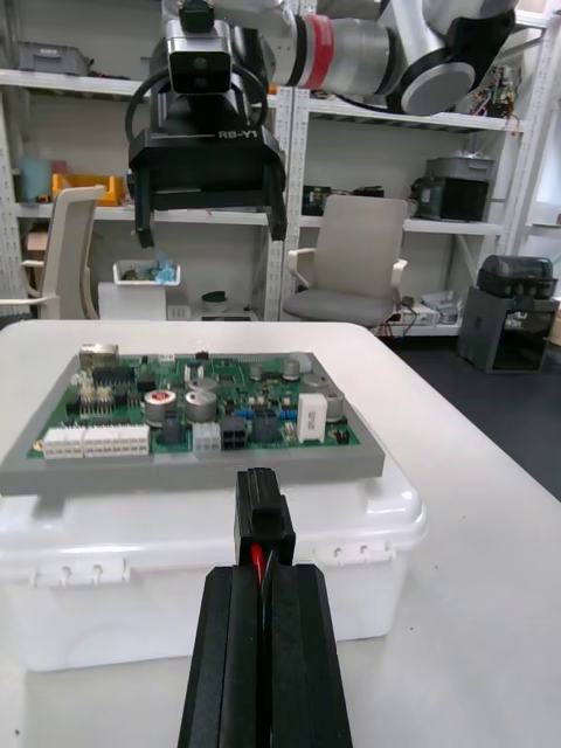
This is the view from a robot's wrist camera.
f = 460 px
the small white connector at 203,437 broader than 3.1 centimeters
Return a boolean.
False
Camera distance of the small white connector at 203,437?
23.9 centimeters.
